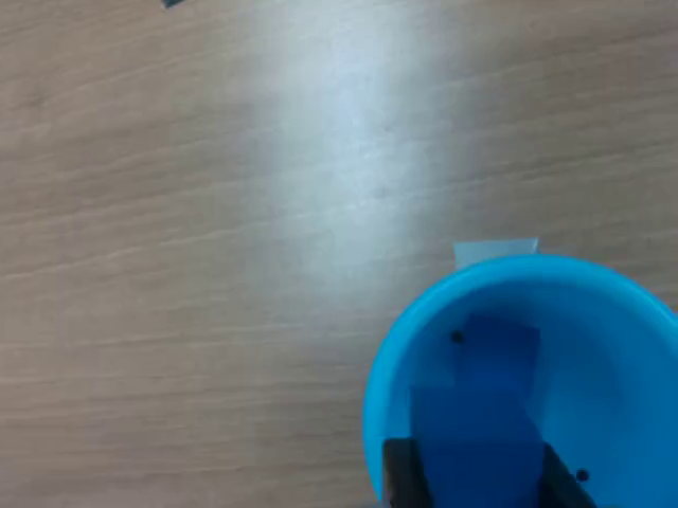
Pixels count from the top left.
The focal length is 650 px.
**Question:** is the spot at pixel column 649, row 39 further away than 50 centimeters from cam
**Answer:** no

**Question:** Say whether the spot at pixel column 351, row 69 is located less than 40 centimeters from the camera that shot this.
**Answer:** yes

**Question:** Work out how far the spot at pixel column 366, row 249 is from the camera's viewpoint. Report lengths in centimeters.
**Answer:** approx. 27.7 centimeters

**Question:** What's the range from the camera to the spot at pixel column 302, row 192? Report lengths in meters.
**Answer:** approx. 0.285 meters

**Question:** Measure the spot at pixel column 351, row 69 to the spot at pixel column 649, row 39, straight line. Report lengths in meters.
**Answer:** approx. 0.122 meters

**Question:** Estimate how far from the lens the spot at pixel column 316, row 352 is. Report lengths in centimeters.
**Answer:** approx. 27.5 centimeters

